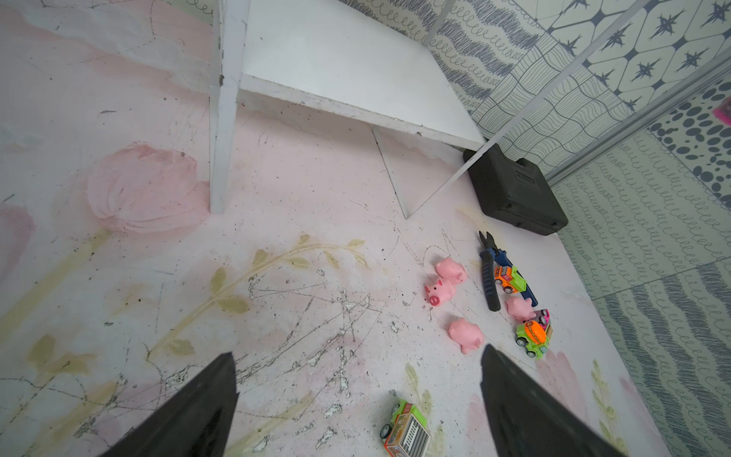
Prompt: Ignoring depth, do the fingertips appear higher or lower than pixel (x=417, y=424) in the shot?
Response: higher

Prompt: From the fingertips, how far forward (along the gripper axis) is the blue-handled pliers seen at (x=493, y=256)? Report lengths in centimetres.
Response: about 32.6 centimetres

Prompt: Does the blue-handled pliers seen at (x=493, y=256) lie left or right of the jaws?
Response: right

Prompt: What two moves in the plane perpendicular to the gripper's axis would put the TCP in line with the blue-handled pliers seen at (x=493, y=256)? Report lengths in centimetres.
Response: right: 24.2 centimetres and down: 17.3 centimetres

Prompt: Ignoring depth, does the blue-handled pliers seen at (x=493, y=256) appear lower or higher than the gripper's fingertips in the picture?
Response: higher

